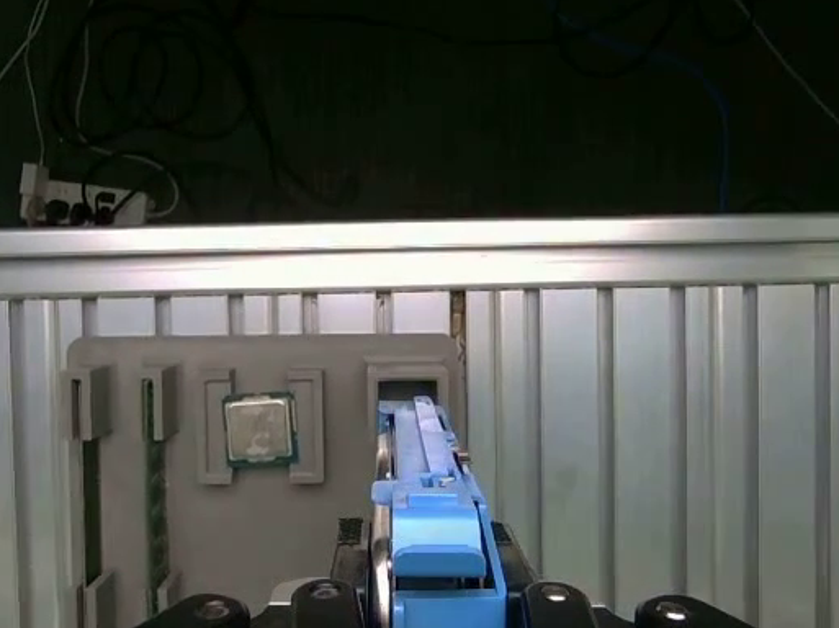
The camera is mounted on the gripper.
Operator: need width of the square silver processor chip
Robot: ~0.036 m
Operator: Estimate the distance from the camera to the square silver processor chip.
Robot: ~0.330 m
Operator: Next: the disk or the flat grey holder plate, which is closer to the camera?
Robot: The disk
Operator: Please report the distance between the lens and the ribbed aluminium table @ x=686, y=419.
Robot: ~0.353 m
